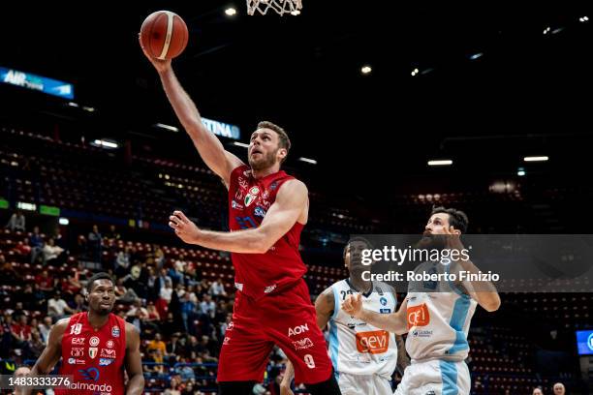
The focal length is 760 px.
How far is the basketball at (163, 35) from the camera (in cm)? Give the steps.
Edge pixels: (138, 35), (188, 35)
True span ≈ 30.2 cm
Span in the image = 188 - 138 = 50 px
Distance from the camera = focal length · true span / span in the image = 760 · 30.2 / 50 = 459.0 cm
